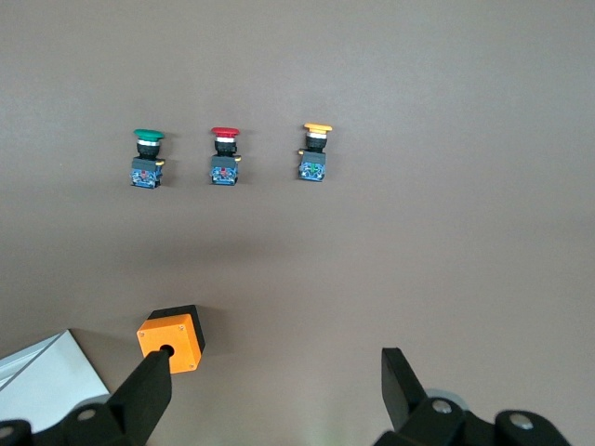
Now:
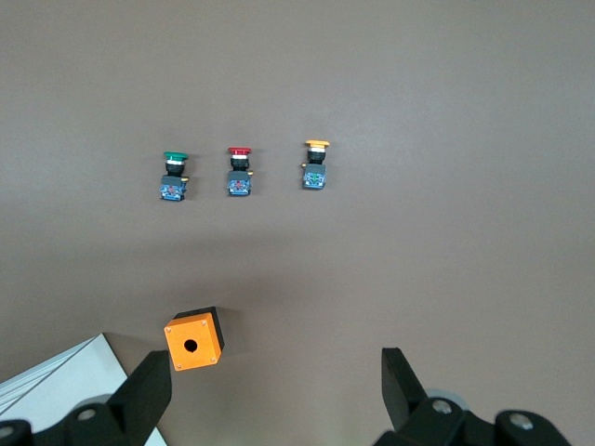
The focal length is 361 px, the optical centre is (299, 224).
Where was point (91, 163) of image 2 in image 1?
[47, 137]
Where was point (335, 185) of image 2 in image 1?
[335, 176]
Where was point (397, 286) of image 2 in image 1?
[396, 289]
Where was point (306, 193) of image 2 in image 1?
[302, 185]
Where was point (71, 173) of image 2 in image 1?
[22, 148]
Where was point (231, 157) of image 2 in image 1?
[216, 139]
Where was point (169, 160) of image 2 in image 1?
[141, 140]
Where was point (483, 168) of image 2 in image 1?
[504, 164]
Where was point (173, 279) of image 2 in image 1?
[148, 274]
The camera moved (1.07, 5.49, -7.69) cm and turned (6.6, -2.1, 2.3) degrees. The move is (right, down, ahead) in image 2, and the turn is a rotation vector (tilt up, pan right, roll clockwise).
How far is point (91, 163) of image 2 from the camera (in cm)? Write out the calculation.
In image 1: (47, 137)
Lens distortion: small
Corrected for the turn = (47, 137) rotated by (-6.6, 2.1, -2.3) degrees = (68, 191)
Disparity in y = 191 - 163 = 28 px
Pixels from centre = 191 - 224 = -33 px
Depth = (focal length * move down - pixels from centre * move ahead) / disparity = (361 * 5.49 - (-33) * (-7.69)) / 28 = (1981.89 - 253.77) / 28 = 1728.12 / 28 = 61.7 cm
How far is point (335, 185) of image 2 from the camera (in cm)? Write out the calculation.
In image 1: (335, 176)
Lens distortion: small
Corrected for the turn = (335, 176) rotated by (-6.6, 2.1, -2.3) degrees = (347, 216)
Disparity in y = 216 - 185 = 31 px
Pixels from centre = 216 - 224 = -8 px
Depth = (focal length * move down - pixels from centre * move ahead) / disparity = (361 * 5.49 - (-8) * (-7.69)) / 31 = (1981.89 - 61.52) / 31 = 1920.37 / 31 = 61.9 cm
